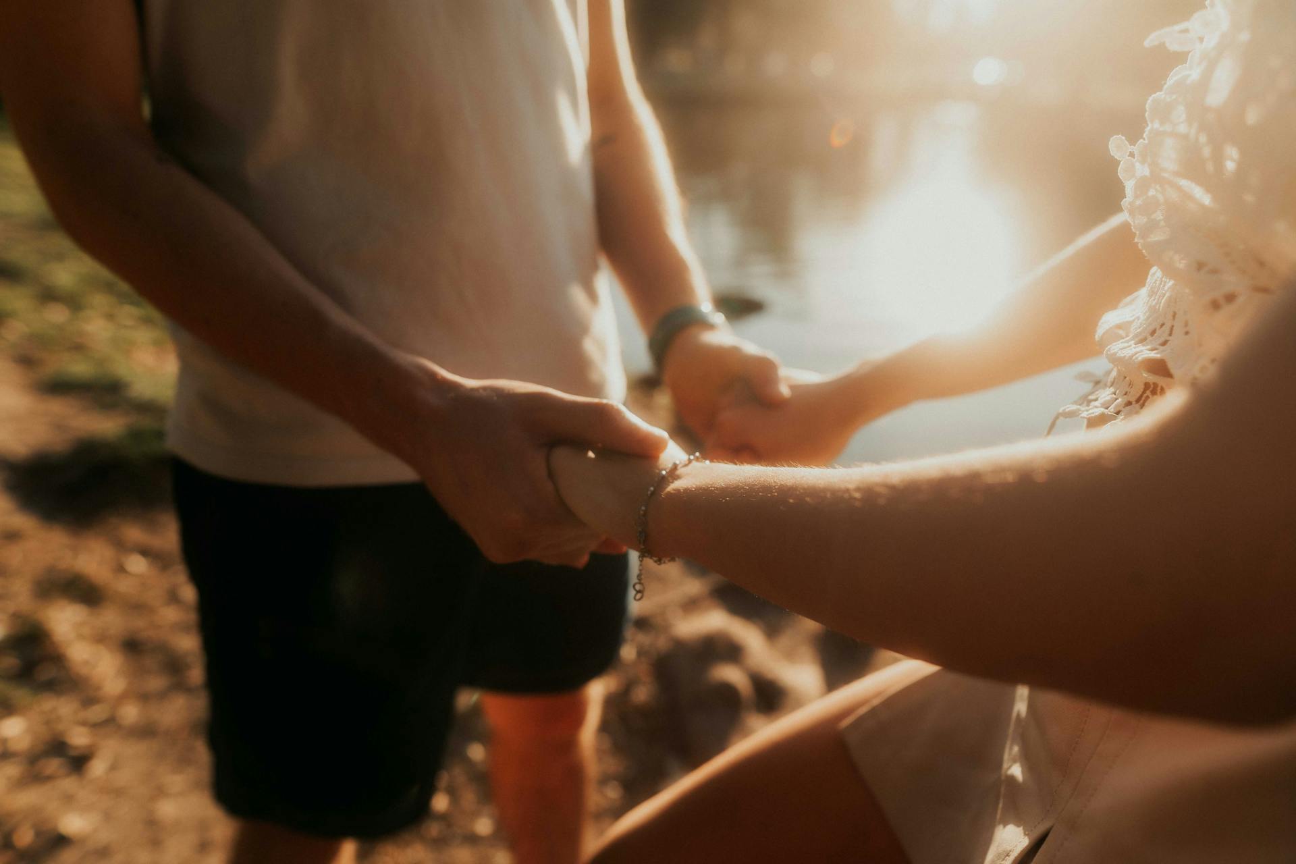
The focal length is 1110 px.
how long the teal wristband at (678, 327) in real life
Report lengths in inches. Reply in plain English.
My estimate is 2.7 inches.
The teal wristband at (678, 327) and the thin chain bracelet at (643, 517): which one is nearer to the camera? Reply in plain English.
That's the thin chain bracelet.
